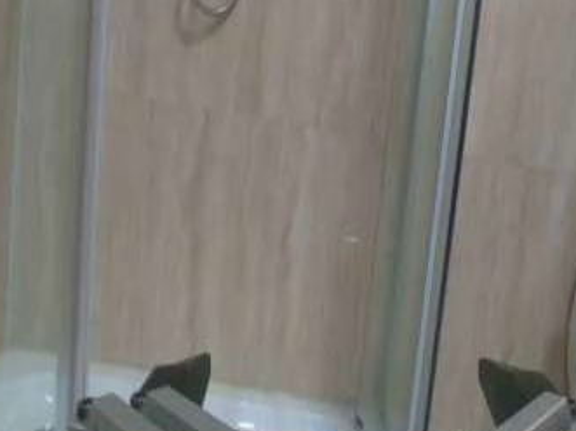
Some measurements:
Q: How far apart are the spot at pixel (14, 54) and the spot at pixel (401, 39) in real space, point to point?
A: about 88.0 centimeters
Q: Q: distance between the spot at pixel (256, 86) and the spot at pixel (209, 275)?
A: about 31.7 centimeters
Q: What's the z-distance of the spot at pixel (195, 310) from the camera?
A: about 123.3 centimeters
